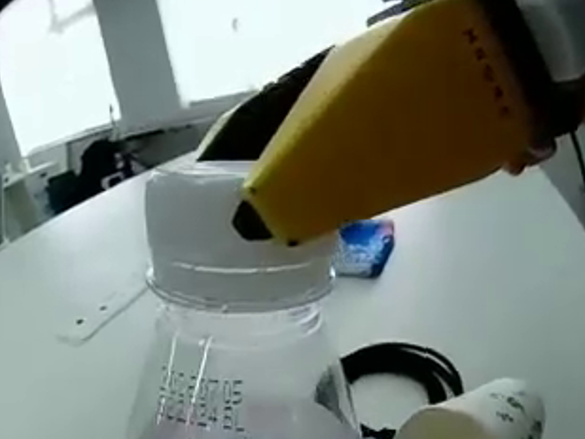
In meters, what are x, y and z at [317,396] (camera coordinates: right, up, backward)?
(0.005, -0.033, -0.070)

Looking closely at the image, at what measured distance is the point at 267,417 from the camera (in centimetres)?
6.5

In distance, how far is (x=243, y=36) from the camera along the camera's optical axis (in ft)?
8.564

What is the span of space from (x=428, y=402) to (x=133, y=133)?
301.9 cm

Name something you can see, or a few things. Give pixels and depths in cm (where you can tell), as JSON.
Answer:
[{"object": "blue packet", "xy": [364, 248], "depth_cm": 46.9}, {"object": "white cap", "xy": [212, 235], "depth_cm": 6.1}, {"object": "coiled black cable", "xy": [402, 364]}, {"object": "white power strip", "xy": [103, 311], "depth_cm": 43.0}]

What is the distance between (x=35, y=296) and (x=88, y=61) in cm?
335.2

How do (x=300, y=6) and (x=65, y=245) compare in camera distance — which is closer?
(x=65, y=245)

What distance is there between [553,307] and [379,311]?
0.189 meters

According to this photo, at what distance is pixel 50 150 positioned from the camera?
3.369 metres

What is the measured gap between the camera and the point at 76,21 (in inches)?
117.79

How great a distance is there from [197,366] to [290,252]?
2.5cm

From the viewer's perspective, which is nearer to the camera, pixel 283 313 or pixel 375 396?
pixel 283 313

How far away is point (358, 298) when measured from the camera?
39.4 cm

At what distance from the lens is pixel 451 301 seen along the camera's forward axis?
37.1 cm

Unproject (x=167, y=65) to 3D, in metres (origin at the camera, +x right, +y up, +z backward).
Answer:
(-0.875, 1.219, -2.809)

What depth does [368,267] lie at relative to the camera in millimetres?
426

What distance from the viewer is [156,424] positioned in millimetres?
66

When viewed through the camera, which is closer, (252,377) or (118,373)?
(252,377)
